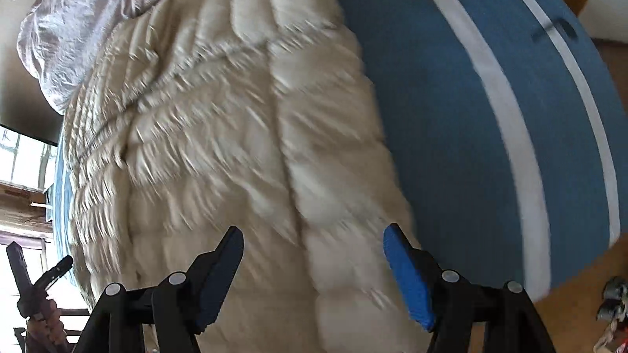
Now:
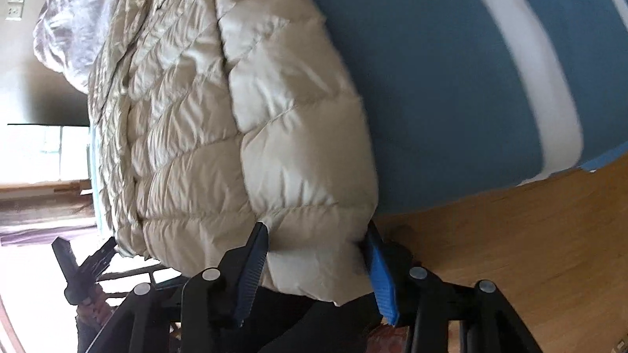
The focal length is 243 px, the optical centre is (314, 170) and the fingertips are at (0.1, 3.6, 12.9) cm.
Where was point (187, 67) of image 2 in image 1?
[238, 201]
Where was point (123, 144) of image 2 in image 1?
[121, 230]
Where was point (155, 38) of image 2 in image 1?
[174, 123]
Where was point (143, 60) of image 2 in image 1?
[152, 140]
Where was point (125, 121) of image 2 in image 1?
[125, 207]
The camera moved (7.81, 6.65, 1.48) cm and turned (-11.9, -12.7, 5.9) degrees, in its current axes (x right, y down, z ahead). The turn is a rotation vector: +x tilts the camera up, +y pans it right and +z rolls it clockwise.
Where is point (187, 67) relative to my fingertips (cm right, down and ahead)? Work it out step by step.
Match in image 1: (238, 201)
Lens distortion: too large to triangulate
Depth by eye ≈ 14.9 cm
Right of the camera ≈ -9.3 cm
Down from the camera ≈ -7.5 cm
From the fingertips = (right, down, depth) - fingertips = (-9.3, -7.5, 14.9) - (0.1, 3.6, 12.9) = (-9.4, -11.1, 2.0) cm
If I closed now, would that point be between the fingertips? no
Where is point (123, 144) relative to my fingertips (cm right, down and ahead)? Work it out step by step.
Match in image 1: (121, 230)
Lens distortion: too large to triangulate
Depth by eye ≈ 21.4 cm
Right of the camera ≈ -21.8 cm
Down from the camera ≈ -2.9 cm
From the fingertips = (right, down, depth) - fingertips = (-21.8, -2.9, 21.4) - (0.1, 3.6, 12.9) = (-21.9, -6.5, 8.5) cm
If I closed now, would that point be between the fingertips? no
